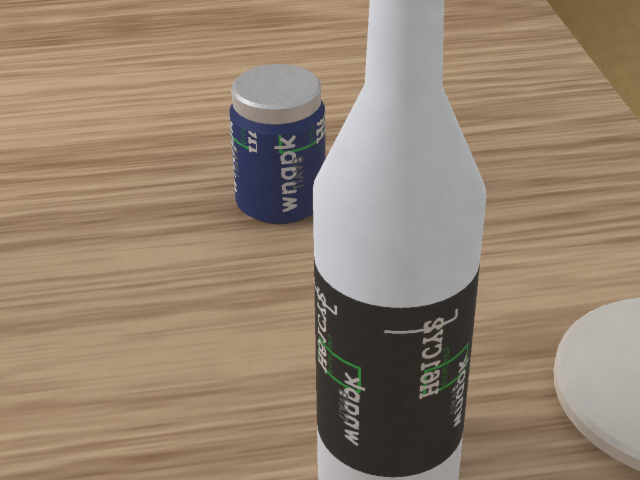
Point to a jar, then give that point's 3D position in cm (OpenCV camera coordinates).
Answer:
(276, 141), at (-2.9, -6.5, 72.6)

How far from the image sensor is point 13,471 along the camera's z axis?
1.959 feet

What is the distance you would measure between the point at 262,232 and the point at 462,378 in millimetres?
277

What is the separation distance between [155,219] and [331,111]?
0.195m

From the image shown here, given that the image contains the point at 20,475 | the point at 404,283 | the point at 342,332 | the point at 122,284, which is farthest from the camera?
the point at 122,284

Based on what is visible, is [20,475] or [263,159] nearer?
[20,475]

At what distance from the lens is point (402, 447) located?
527 mm

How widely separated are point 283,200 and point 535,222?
0.587ft

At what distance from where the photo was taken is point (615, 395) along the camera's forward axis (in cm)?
61.9

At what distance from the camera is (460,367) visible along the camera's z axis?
0.515m

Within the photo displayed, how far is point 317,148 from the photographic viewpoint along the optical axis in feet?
2.451

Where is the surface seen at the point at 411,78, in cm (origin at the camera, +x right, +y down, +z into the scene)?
(3.6, -6.4, 43.1)

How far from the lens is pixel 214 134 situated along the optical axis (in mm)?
872

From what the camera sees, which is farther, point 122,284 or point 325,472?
point 122,284

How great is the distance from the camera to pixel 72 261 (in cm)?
74.4

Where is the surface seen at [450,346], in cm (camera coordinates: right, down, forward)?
(5.9, 4.8, 49.8)

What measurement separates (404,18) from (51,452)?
33.2 cm

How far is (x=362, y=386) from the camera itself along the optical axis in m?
0.507
